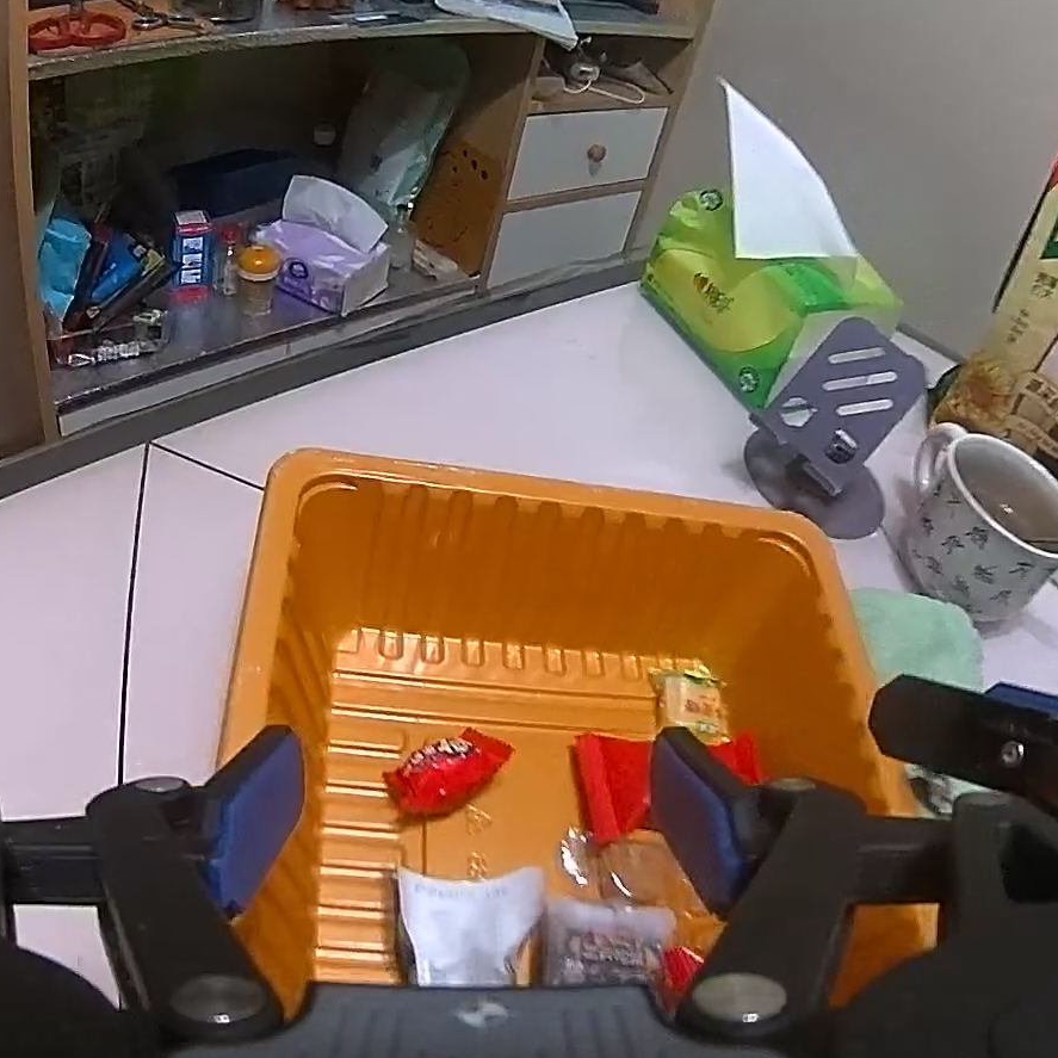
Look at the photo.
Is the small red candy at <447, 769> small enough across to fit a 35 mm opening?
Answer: Yes
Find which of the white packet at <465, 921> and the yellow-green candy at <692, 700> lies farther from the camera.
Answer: The yellow-green candy is the farther one.
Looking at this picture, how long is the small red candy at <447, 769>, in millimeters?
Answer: About 42 mm, I think.
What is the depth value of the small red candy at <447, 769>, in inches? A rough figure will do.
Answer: Close to 11 in.
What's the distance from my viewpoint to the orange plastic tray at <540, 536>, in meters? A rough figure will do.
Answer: It's about 0.32 m away.
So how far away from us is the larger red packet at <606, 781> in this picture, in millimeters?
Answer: Roughly 298 mm from the viewpoint.
